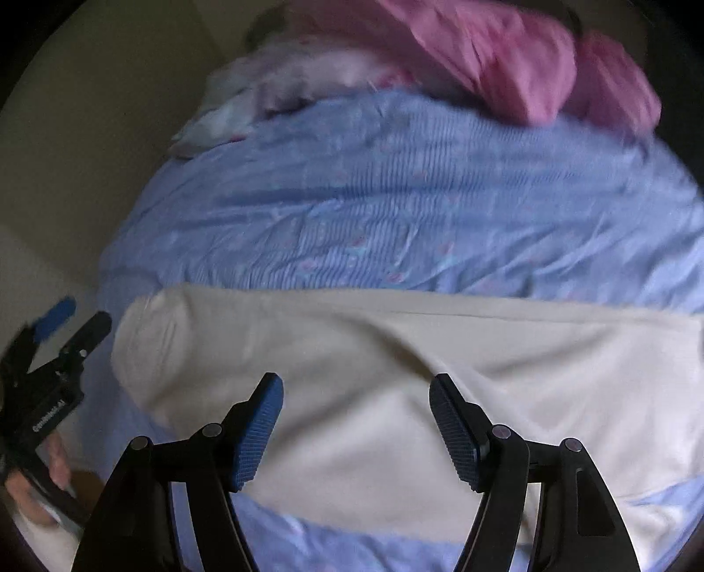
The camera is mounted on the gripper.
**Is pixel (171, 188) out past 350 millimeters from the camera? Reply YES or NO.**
YES

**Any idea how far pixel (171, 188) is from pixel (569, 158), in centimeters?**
84.3 centimeters or so.

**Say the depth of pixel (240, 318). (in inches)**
Close to 12.2 inches.

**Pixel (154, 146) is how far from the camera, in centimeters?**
Estimated at 104.1 centimeters.

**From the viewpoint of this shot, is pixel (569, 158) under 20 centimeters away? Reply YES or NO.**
NO

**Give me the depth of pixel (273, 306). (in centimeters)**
About 30.1 centimeters from the camera.

